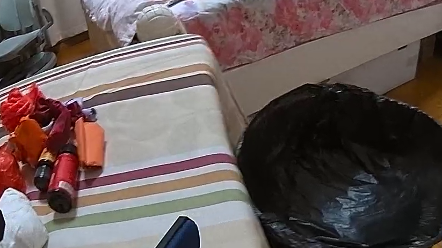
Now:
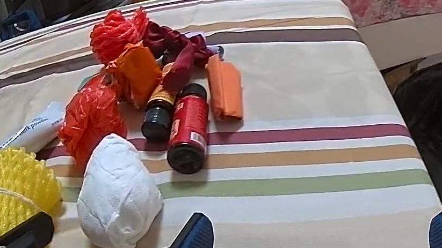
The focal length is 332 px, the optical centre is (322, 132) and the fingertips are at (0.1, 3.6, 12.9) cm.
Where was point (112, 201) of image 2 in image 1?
[9, 233]
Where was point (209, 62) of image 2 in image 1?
[76, 125]
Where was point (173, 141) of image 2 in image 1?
[49, 189]
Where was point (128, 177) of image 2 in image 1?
[18, 217]
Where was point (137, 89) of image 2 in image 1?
[30, 153]
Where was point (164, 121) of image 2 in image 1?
[48, 175]
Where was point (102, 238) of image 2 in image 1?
out of view
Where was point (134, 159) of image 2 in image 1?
[23, 205]
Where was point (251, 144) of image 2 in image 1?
[107, 185]
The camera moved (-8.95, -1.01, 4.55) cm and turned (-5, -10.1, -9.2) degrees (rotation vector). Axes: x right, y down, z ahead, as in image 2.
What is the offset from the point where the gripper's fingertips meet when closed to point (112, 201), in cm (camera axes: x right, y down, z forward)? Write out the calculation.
In image 1: (9, 233)
Lens distortion: too large to triangulate
Depth by eye ≈ 13.2 cm
Right of the camera ≈ -9.9 cm
Down from the camera ≈ 3.3 cm
Offset = (right, down, depth) - fingertips = (-9.9, 3.3, 13.2) - (0.1, 3.6, 12.9) = (-10.0, -0.3, 0.3) cm
Is that point where the fingertips would close? no
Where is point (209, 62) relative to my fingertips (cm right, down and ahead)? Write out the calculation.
In image 1: (76, 125)
Lens distortion: too large to triangulate
Depth by eye ≈ 22.3 cm
Right of the camera ≈ -8.0 cm
Down from the camera ≈ -5.0 cm
Offset = (right, down, depth) - fingertips = (-8.0, -5.0, 22.3) - (0.1, 3.6, 12.9) = (-8.1, -8.6, 9.4) cm
Is that point where the fingertips would close? no
